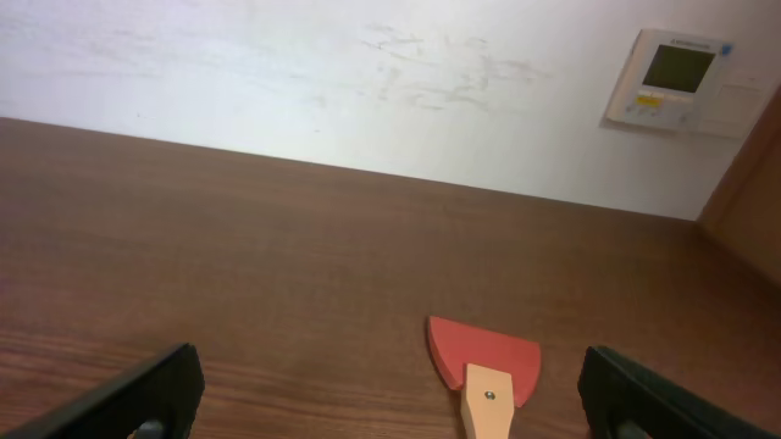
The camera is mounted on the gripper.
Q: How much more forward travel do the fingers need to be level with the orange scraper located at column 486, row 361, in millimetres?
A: Approximately 165mm.
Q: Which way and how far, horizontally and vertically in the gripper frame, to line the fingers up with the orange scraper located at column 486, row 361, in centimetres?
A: Right 8cm / down 16cm.
